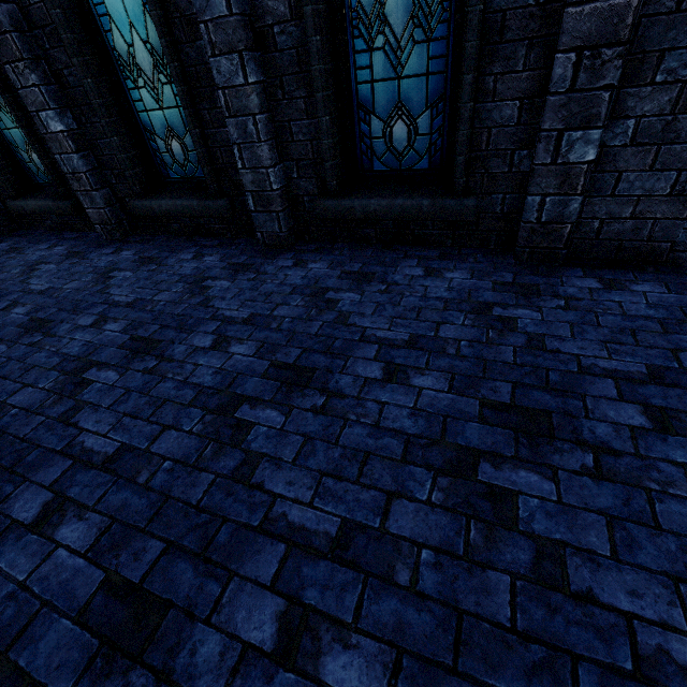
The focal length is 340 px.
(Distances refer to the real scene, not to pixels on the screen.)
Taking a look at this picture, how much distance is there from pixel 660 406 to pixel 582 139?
208 centimetres

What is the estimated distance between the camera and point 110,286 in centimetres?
407

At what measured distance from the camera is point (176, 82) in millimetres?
3680

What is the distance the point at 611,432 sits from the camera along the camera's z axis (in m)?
1.85

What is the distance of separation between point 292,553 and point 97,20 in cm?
582

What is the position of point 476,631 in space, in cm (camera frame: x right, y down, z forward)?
(49, 107, 128)

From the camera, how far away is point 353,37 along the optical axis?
10.5 feet

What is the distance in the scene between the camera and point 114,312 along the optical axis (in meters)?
3.54

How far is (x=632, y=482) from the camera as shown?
163cm

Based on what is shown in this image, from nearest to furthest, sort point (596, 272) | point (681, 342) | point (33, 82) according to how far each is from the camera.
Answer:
point (681, 342), point (596, 272), point (33, 82)

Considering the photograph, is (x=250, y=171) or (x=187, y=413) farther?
(x=250, y=171)

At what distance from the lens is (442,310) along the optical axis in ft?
9.52

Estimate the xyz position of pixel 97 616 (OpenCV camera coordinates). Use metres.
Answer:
(-1.04, 1.15, 1.45)

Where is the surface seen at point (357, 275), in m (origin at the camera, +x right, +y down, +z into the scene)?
(0.15, -0.71, 3.57)

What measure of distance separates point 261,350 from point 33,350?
2215 mm

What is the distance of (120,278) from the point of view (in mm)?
4207

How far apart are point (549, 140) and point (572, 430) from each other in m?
2.32

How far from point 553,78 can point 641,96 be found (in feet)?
2.04

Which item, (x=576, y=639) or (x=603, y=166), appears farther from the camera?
(x=603, y=166)

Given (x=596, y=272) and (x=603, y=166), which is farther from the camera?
(x=596, y=272)

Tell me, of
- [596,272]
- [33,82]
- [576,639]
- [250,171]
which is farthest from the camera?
[33,82]

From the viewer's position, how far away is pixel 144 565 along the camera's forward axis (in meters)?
1.59

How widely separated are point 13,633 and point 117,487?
645mm
